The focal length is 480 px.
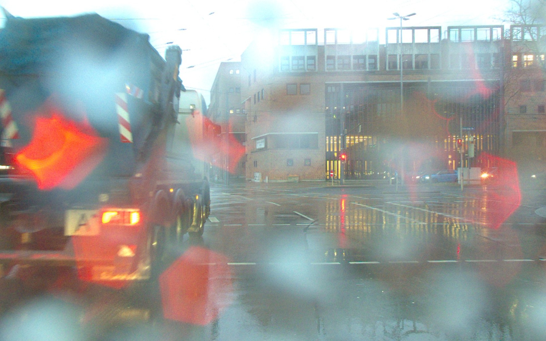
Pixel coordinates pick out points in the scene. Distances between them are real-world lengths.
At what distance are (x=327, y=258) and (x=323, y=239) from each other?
6.69ft

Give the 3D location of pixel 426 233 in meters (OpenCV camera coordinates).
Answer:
(13.13, 5.11, 41.37)

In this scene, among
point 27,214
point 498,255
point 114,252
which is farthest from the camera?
point 498,255

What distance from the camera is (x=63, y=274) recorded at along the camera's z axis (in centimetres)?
516

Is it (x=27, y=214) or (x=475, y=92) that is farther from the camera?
(x=475, y=92)

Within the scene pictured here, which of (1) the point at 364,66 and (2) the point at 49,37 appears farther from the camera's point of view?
(1) the point at 364,66

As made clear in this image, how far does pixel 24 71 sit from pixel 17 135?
2.71ft

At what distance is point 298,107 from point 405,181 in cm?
2748

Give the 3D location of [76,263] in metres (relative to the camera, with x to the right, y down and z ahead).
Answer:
(-2.08, 0.94, 5.14)

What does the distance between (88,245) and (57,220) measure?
0.44 m

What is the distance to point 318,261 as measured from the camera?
8277mm

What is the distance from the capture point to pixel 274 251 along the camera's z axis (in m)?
9.22

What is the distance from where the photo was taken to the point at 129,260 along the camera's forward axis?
16.4ft

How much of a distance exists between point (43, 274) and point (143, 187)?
145 cm

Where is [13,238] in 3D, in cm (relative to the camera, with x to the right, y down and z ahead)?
(-288, 72, 540)

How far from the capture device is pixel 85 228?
5.24m

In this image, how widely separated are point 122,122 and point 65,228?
57.3 inches

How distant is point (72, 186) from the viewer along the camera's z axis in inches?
214

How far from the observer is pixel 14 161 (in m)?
6.28

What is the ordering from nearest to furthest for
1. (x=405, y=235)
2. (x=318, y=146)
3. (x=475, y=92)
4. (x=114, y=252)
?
(x=114, y=252) → (x=405, y=235) → (x=475, y=92) → (x=318, y=146)

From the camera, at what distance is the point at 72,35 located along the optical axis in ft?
18.9

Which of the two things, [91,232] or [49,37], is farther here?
[49,37]

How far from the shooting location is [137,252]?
16.7ft
